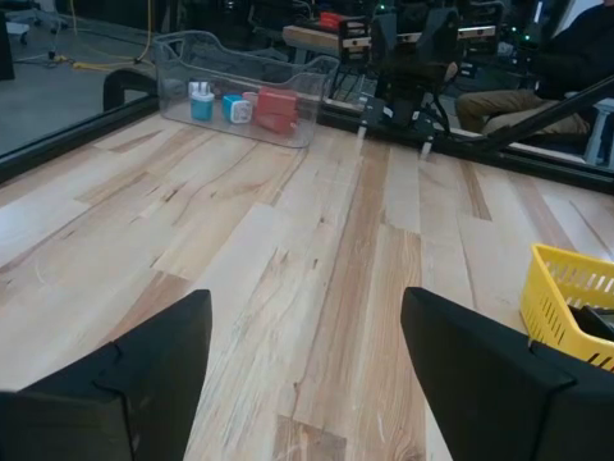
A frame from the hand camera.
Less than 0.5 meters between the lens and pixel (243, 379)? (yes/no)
Yes
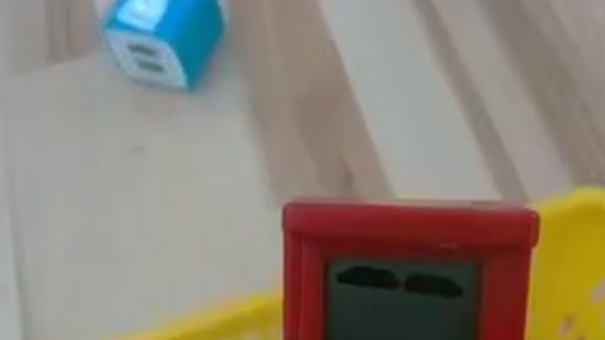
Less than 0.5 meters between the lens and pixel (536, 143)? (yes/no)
Yes
